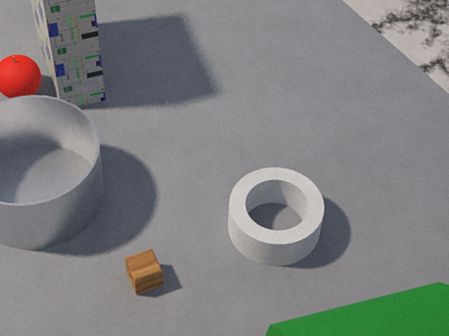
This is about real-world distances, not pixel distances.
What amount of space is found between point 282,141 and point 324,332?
0.679 m

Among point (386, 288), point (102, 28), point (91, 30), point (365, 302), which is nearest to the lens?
point (365, 302)

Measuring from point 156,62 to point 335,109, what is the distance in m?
0.266

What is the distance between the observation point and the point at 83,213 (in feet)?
3.528

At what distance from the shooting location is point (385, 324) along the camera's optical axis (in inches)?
21.04

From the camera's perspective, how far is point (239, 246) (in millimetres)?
1081

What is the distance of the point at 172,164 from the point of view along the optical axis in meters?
1.170

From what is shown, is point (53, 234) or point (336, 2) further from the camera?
point (336, 2)

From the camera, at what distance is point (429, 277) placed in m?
1.073

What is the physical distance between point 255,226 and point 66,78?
1.092 feet

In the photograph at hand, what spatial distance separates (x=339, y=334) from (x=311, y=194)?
56.1 centimetres

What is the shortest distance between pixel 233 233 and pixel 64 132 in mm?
262

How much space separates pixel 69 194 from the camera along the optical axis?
40.36 inches

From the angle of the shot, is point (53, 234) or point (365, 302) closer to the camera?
point (365, 302)

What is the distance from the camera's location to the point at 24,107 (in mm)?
1121

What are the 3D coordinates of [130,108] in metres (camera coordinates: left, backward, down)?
(0.129, -1.229, -0.082)

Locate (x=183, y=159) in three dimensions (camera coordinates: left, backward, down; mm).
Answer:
(54, -1176, -11)

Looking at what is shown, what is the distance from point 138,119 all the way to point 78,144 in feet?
0.333

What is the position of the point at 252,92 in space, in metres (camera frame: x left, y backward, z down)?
(-0.039, -1.255, -0.107)

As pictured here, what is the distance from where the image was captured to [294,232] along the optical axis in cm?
105.1

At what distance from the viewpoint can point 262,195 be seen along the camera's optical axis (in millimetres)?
1119

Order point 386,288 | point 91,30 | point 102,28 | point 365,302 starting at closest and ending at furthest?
point 365,302 → point 386,288 → point 91,30 → point 102,28
